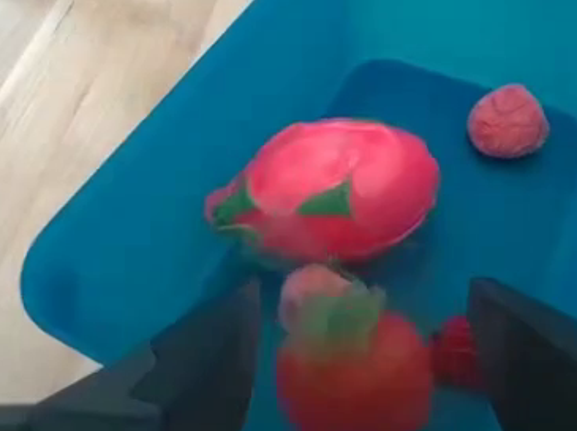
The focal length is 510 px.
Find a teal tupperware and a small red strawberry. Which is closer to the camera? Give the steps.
Teal tupperware: at (419, 11), depth ~ 21.8 cm
Small red strawberry: at (451, 346), depth ~ 15.3 cm
Compare the depths: 15.3 < 21.8
Answer: small red strawberry
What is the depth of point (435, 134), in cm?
21.2
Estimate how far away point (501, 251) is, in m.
0.181
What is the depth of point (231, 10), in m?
0.272
